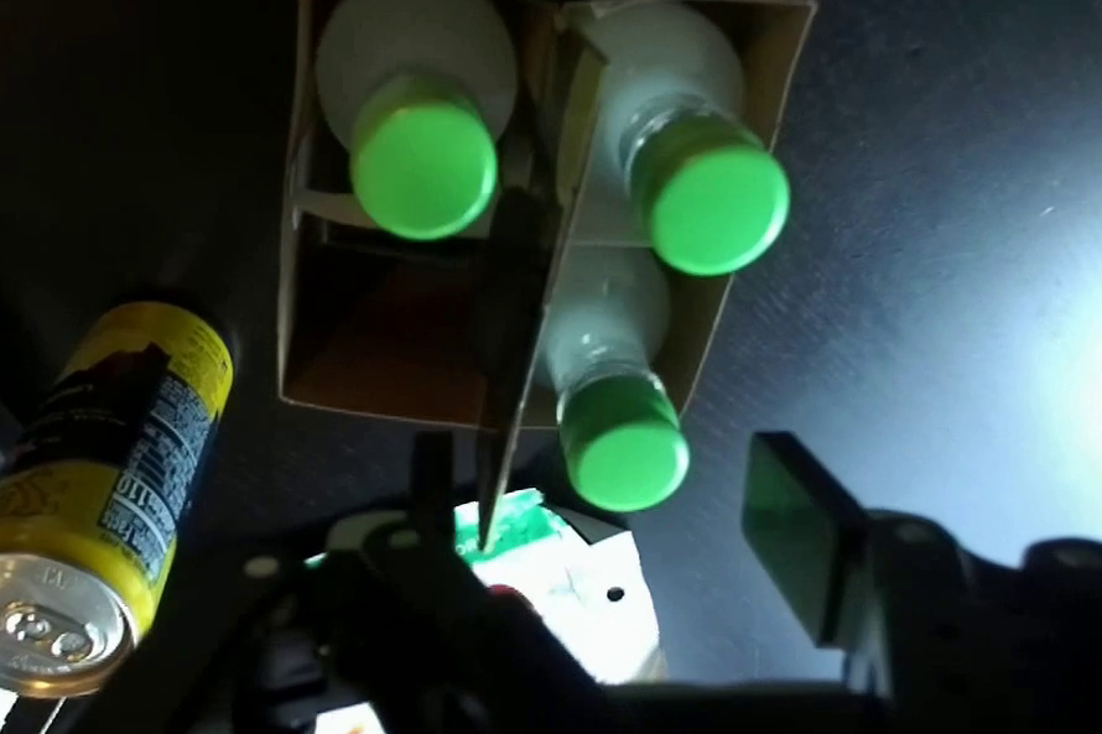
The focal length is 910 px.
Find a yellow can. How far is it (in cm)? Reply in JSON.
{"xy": [58, 558], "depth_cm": 23.4}
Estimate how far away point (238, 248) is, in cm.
34.3
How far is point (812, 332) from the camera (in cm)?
36.7
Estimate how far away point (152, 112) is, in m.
0.316
